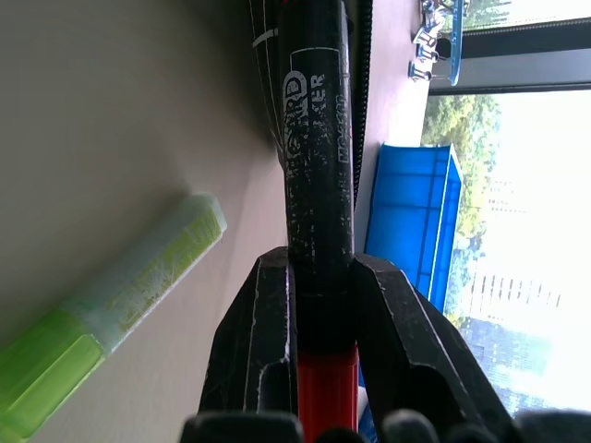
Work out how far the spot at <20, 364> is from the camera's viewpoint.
11.1 centimetres.
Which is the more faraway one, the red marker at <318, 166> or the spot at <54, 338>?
My answer is the spot at <54, 338>.
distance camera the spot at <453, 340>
The camera is 6.2 centimetres from the spot at <453, 340>.
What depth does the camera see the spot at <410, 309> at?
Maybe 6.6 centimetres.
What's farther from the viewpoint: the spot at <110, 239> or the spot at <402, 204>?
That's the spot at <402, 204>.
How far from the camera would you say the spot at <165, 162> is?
About 16.1 centimetres.
